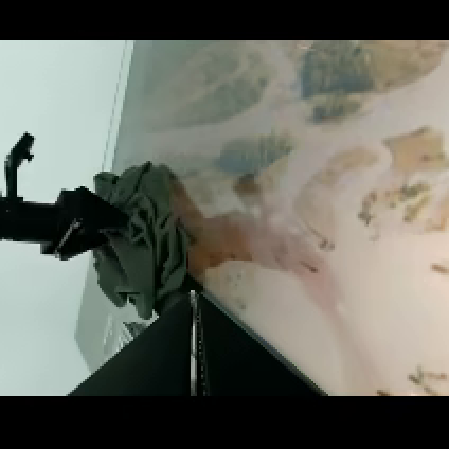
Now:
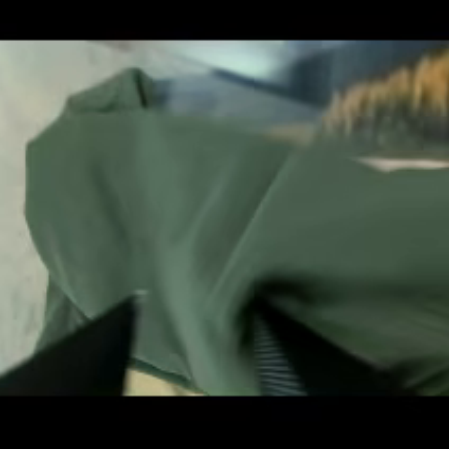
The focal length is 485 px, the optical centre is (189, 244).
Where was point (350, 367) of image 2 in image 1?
on the gripper
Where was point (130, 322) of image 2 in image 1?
on the gripper
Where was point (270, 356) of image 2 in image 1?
on the gripper
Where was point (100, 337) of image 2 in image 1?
on the gripper
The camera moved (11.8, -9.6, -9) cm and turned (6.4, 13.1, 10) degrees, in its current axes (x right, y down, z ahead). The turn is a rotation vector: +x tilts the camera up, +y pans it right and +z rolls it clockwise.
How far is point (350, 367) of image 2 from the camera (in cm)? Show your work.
Same point in image 1: it moves with the camera, so can't triangulate
Depth ≈ 13.5 cm
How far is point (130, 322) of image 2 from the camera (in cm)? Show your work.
Same point in image 1: it moves with the camera, so can't triangulate
Depth ≈ 18.2 cm
